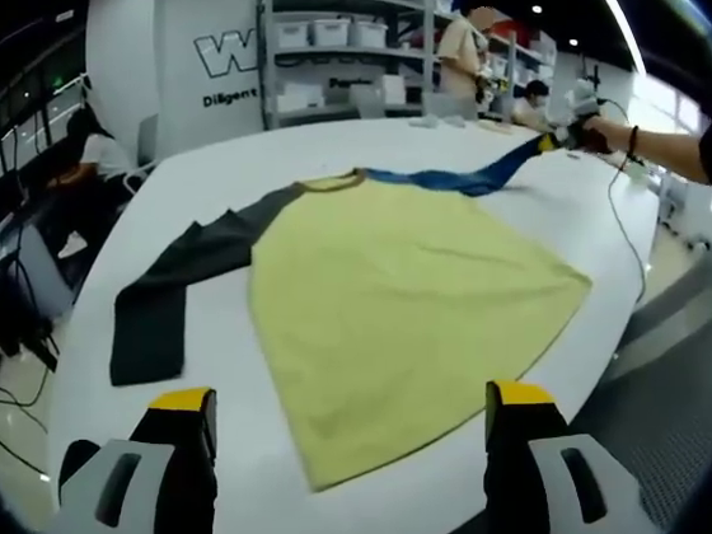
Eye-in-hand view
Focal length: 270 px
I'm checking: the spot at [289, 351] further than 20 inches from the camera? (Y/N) N
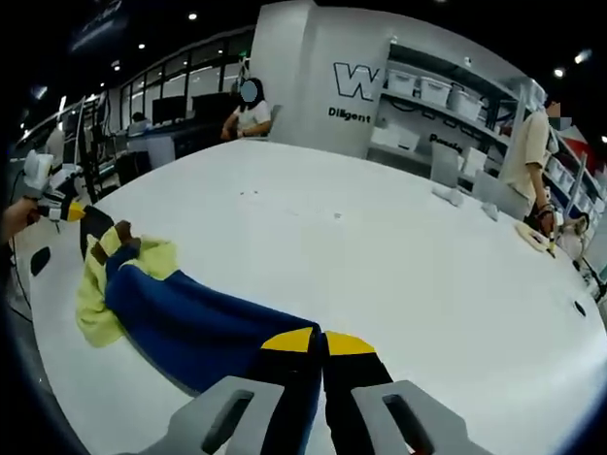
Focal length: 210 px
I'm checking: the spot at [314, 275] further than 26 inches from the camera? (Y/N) N
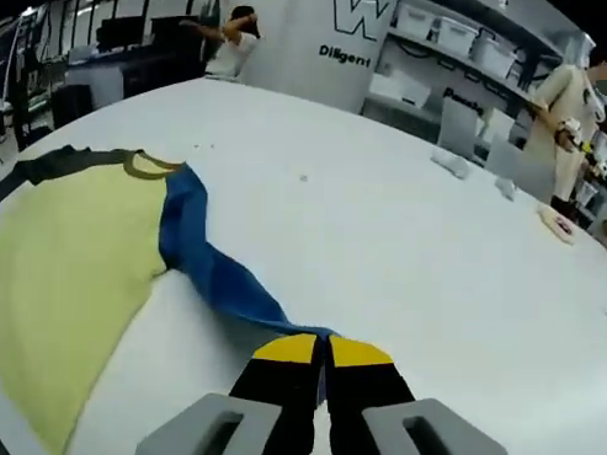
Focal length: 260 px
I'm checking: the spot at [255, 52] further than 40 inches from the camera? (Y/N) Y
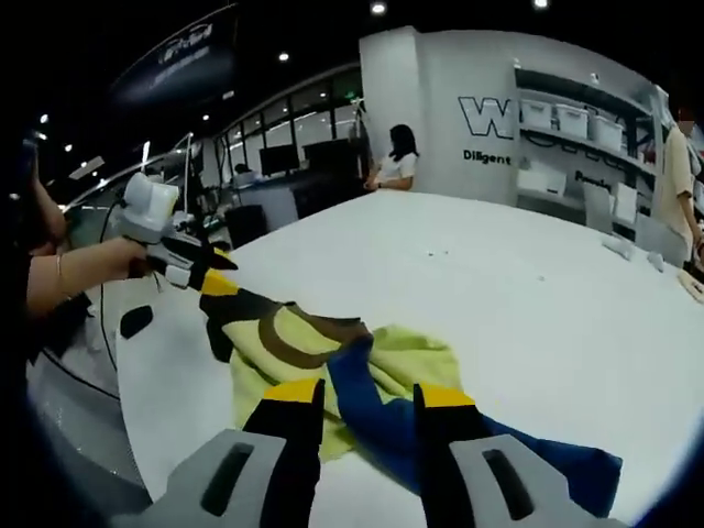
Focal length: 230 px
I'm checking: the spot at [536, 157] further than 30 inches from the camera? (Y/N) Y
